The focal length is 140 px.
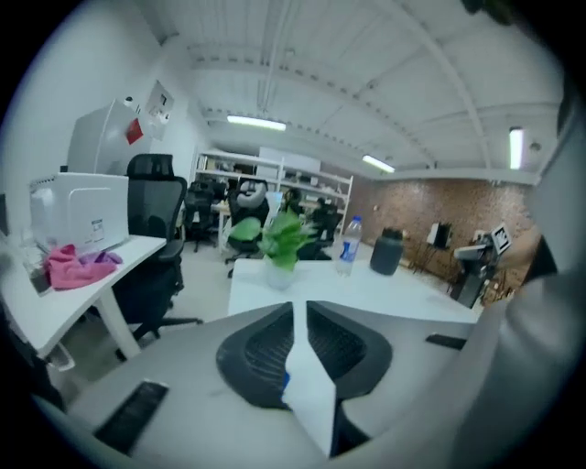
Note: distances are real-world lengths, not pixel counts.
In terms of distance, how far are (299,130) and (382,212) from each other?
3826 mm

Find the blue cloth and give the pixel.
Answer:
[286,376]

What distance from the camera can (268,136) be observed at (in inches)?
131.85

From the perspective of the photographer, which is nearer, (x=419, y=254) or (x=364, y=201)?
(x=419, y=254)

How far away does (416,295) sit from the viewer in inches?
16.23

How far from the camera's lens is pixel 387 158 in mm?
3338

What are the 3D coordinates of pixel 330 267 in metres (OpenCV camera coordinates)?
(0.155, 0.160, 0.583)

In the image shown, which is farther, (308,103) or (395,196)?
(395,196)

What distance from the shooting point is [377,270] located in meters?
0.583

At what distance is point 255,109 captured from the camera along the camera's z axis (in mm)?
2294

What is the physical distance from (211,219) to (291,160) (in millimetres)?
3479

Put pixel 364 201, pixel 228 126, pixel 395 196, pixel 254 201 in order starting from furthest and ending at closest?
pixel 364 201 > pixel 395 196 > pixel 228 126 > pixel 254 201

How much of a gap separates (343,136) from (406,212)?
296.2 centimetres

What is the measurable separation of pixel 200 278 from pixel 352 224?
1.693 metres

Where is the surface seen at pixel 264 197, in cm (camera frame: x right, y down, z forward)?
(-31.5, -34.4, 134.8)

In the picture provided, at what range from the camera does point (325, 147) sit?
12.149ft

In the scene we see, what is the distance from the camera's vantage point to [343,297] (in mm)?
384

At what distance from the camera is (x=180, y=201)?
72.5cm
